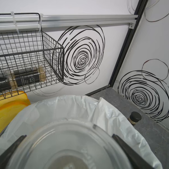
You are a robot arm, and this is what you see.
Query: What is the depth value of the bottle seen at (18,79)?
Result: 184 mm
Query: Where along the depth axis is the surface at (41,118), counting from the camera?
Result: 205 mm
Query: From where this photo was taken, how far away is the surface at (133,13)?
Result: 551 mm
